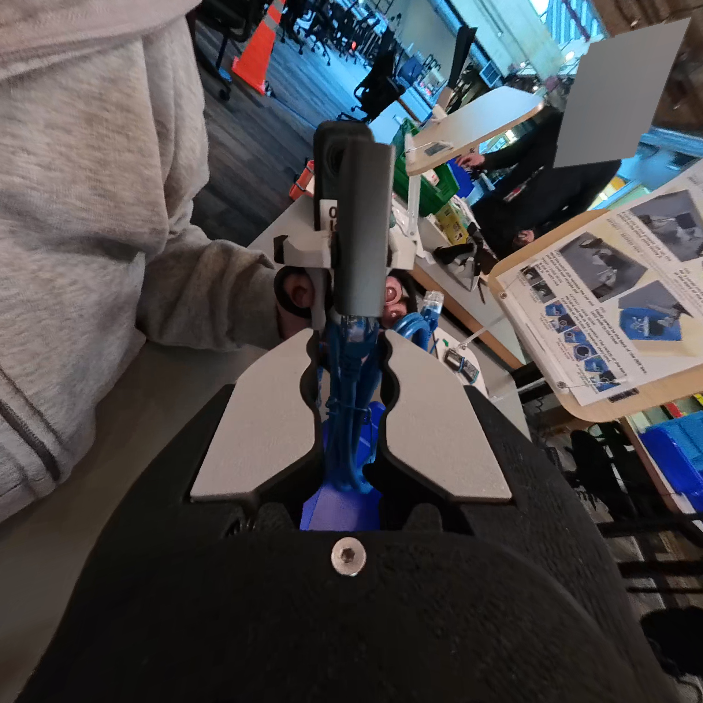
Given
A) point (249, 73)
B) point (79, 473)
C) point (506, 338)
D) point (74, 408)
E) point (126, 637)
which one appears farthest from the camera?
point (249, 73)

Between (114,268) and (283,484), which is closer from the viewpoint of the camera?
(283,484)

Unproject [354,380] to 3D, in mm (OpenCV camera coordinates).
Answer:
(1, 13, 131)

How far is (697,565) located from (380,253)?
2161 millimetres

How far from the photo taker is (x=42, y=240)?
130 millimetres

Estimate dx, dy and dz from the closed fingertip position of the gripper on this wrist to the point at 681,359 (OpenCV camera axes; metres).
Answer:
(0.500, 0.020, 0.301)

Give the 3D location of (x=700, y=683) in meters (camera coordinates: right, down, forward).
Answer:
(1.475, 1.401, 1.245)

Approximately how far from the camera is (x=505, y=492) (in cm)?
6.4

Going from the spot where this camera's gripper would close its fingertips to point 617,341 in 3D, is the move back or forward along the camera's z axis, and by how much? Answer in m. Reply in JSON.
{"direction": "forward", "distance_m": 0.344}

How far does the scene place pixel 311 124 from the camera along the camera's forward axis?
3.034 meters

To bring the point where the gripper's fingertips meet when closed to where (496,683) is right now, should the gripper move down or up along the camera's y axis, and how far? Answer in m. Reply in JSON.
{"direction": "down", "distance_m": 0.050}

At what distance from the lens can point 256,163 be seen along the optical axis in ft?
6.612

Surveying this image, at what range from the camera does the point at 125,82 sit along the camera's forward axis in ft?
0.452

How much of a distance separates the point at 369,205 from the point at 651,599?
402.0cm

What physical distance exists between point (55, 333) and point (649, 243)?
0.745 meters

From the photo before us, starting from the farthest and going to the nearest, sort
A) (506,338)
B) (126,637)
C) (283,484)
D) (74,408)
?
1. (506,338)
2. (74,408)
3. (283,484)
4. (126,637)

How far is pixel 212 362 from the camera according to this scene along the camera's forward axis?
0.307 m

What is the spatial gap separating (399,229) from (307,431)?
2.474ft

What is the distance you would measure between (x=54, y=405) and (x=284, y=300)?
0.127 m

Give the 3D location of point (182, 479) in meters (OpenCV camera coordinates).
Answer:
(-0.038, 0.029, 0.066)

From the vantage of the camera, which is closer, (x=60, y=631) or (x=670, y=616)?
(x=60, y=631)

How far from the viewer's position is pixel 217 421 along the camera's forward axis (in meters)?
0.081

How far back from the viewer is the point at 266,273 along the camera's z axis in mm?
277

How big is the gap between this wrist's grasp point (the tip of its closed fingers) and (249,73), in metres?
3.478

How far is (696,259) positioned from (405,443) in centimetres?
67.4

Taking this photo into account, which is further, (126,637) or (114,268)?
(114,268)

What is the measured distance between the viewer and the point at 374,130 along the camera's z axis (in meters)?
1.192
